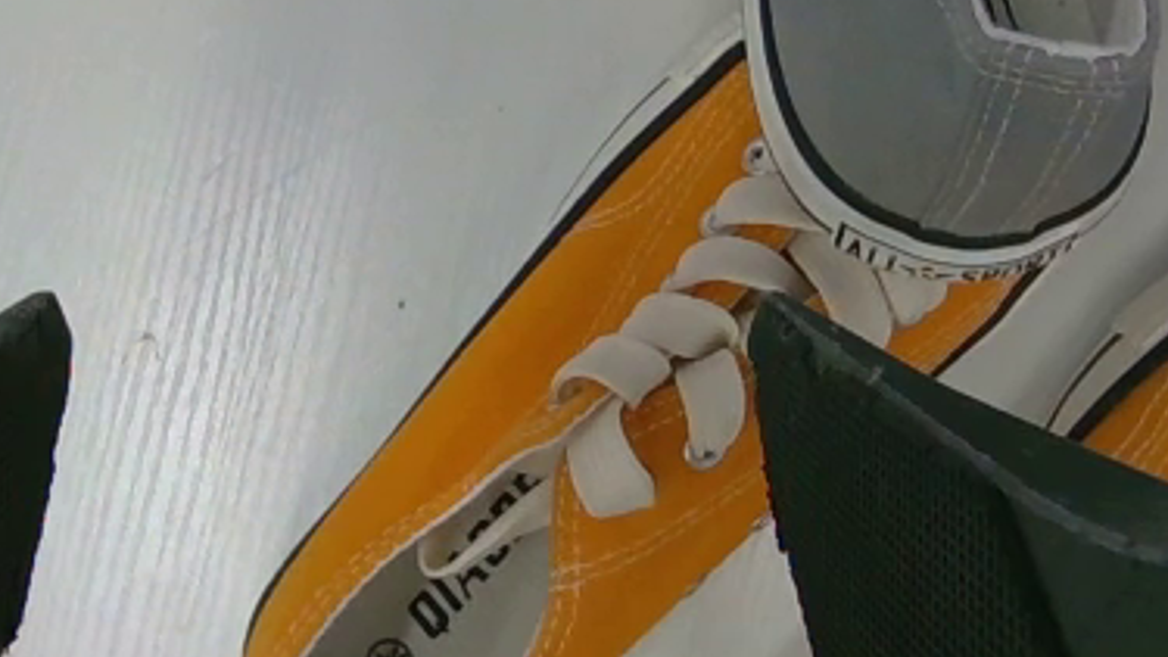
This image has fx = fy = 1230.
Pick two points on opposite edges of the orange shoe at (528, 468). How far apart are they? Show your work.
True size: about 6.7 cm
Opposite edges: (434, 380), (675, 605)
Apparent size = sqrt((675 - 434)^2 + (605 - 380)^2) = 330 px
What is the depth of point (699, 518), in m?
0.235
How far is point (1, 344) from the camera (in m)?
0.127
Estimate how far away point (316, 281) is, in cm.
31.2
